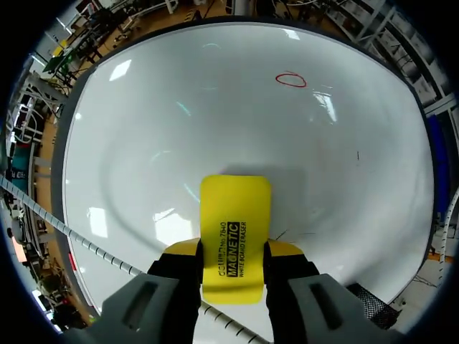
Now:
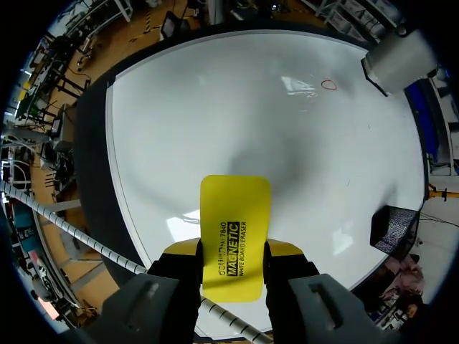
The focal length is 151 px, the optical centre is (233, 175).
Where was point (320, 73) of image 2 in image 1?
[284, 65]
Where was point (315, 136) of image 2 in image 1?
[225, 147]
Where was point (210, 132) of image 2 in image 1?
[115, 126]
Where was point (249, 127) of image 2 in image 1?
[143, 125]
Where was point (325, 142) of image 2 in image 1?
[241, 161]
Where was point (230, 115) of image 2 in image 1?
[134, 111]
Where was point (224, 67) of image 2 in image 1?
[159, 61]
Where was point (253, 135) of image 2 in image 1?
[142, 134]
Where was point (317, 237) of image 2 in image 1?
hidden
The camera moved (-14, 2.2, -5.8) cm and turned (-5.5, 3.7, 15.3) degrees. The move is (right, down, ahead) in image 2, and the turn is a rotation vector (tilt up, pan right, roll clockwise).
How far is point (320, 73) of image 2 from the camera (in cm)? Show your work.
In image 1: (284, 65)
Lens distortion: too large to triangulate
Estimated depth ≈ 18.7 cm
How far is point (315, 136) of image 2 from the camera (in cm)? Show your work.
In image 1: (225, 147)
Lens distortion: too large to triangulate
Estimated depth ≈ 18.6 cm
